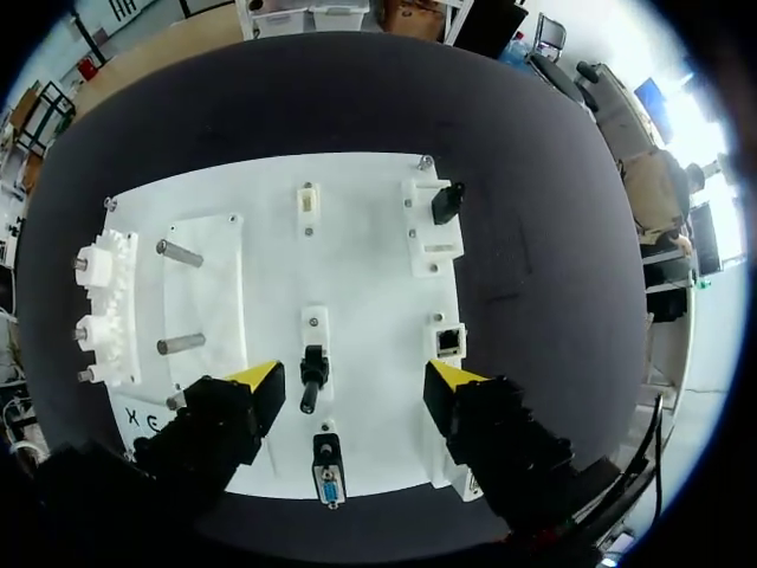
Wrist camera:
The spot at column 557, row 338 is 0.0 centimeters above the table.
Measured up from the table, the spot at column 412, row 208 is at 2.7 centimeters.
